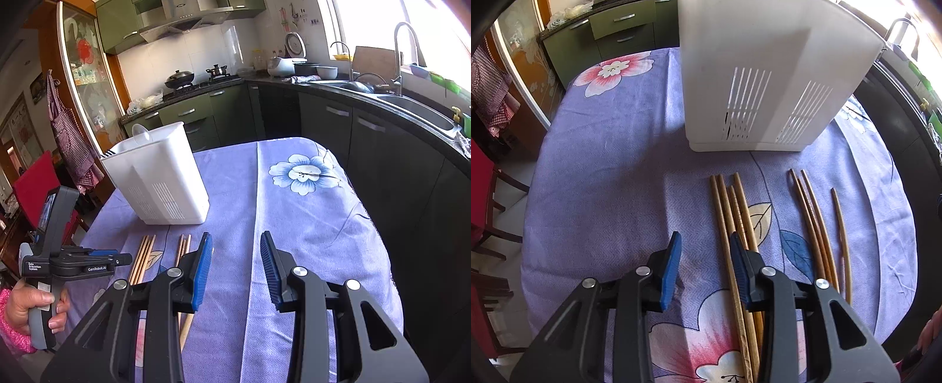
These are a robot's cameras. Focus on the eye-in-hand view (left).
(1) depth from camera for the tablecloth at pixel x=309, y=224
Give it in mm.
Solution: roughly 249 mm
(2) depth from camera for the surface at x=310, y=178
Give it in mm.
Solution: roughly 328 mm
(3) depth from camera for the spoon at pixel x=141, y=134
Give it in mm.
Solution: roughly 246 mm
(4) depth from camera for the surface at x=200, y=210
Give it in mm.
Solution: roughly 285 mm
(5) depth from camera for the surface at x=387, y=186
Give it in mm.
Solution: roughly 475 mm
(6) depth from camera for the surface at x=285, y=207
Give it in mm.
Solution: roughly 286 mm
